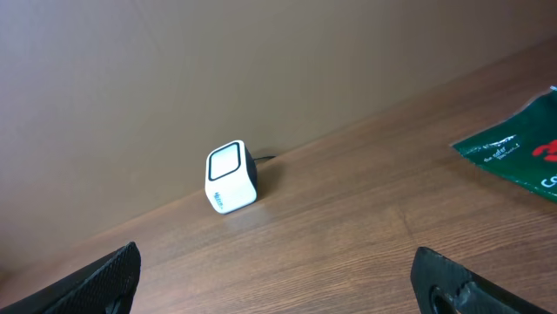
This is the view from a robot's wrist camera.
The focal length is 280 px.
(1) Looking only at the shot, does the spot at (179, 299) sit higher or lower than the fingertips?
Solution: lower
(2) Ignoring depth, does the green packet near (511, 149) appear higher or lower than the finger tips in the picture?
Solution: higher
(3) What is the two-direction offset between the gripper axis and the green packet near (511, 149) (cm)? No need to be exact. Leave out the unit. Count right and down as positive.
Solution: [26, 5]
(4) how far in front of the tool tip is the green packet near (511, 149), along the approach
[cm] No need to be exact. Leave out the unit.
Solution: 22
